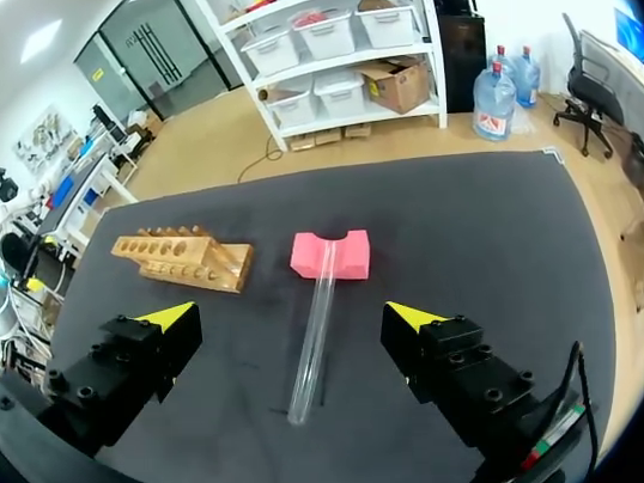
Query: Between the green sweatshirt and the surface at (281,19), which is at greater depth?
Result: no green sweatshirt in this image
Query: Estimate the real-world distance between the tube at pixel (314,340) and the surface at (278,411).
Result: around 3.7 inches
